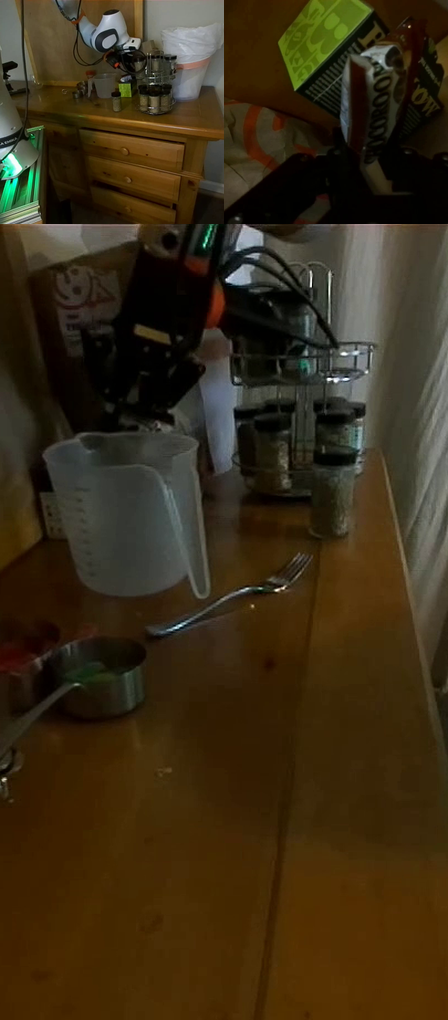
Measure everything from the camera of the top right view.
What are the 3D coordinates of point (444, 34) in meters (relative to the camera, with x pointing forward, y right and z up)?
(0.269, 0.122, 0.088)

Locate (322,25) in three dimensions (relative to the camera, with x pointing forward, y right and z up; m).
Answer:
(0.167, -0.010, 0.063)

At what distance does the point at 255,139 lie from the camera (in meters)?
0.195

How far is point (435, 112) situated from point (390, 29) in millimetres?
97

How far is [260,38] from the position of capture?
0.668ft

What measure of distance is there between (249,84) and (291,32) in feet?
0.234

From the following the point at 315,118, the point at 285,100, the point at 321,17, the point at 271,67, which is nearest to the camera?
the point at 321,17

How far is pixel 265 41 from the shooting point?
207mm

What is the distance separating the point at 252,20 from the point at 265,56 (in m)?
0.035

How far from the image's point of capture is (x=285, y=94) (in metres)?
0.250

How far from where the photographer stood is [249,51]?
0.208 metres

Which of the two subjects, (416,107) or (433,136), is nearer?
(416,107)

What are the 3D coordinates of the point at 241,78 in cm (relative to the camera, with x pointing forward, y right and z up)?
(22.1, -9.4, 3.4)

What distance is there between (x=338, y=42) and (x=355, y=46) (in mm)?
11

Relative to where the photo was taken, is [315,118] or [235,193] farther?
[315,118]

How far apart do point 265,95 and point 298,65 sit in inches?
3.63

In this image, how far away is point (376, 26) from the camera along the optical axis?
14.1 cm

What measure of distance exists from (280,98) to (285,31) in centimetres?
7.5

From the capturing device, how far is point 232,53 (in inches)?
8.00

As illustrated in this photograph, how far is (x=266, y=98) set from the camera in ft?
0.804

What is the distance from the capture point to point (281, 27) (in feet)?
0.669

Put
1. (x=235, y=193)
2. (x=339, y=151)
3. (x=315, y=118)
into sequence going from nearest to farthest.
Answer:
(x=339, y=151) → (x=235, y=193) → (x=315, y=118)

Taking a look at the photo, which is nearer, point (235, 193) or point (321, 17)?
point (235, 193)
